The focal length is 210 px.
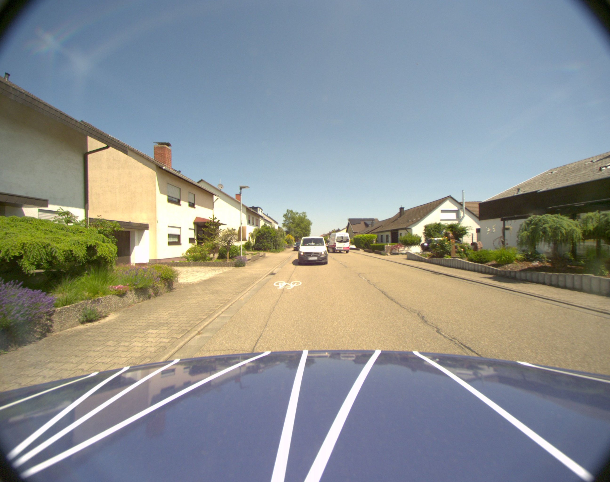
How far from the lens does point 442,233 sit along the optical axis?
21420 mm

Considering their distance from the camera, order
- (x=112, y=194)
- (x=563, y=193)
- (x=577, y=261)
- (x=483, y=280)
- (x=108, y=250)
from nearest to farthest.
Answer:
(x=108, y=250) → (x=483, y=280) → (x=577, y=261) → (x=563, y=193) → (x=112, y=194)

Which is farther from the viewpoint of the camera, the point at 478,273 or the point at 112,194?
the point at 112,194

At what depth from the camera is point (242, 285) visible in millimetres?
8062

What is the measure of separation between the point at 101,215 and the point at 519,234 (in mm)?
20733

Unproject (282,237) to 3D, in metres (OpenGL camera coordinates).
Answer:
(-3.52, 0.83, -31.90)

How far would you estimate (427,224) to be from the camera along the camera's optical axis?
26.3 metres

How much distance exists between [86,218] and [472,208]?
37.9 meters

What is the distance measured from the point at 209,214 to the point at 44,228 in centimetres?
1433

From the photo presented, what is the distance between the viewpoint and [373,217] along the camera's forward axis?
7760 centimetres

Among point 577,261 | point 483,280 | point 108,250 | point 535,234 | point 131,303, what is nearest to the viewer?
point 131,303

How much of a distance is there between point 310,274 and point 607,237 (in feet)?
33.9

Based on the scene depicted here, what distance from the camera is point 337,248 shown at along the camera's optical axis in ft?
84.4

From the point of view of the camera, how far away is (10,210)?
6763 millimetres

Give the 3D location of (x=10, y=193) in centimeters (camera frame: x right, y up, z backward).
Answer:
(-959, 162, -695)

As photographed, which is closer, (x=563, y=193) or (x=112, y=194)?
(x=563, y=193)

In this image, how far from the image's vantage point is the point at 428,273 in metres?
10.9

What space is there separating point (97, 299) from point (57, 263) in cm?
96

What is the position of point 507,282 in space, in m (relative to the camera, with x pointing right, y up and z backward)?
(7.76, -1.49, -8.28)

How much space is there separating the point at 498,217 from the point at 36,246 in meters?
21.5

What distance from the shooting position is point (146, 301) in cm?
544

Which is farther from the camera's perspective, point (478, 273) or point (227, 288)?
point (478, 273)

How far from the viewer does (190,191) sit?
54.5ft
